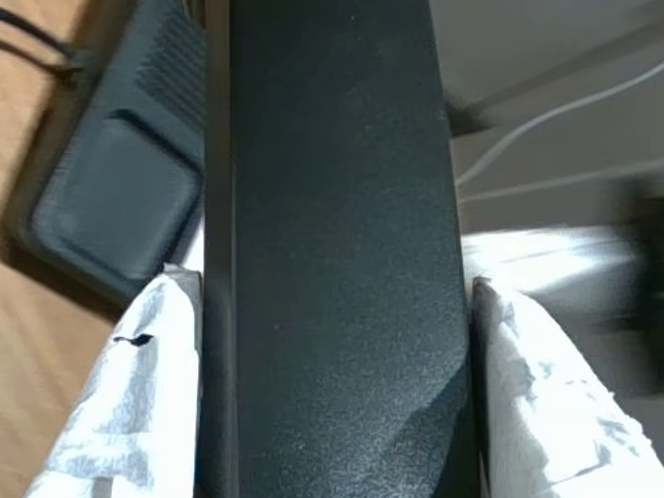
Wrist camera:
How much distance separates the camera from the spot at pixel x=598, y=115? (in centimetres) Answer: 97.0 centimetres
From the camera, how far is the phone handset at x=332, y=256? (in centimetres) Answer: 10.9 centimetres
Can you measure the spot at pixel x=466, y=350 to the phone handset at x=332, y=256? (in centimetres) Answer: 2.0 centimetres
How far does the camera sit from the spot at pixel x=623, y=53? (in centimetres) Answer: 86.2 centimetres
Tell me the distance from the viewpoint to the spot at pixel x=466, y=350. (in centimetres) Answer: 10.6 centimetres
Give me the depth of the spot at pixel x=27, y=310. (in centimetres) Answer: 32.7 centimetres
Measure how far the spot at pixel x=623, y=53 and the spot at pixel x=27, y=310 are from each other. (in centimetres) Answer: 69.2 centimetres
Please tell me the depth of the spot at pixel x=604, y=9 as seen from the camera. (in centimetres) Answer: 79.0 centimetres
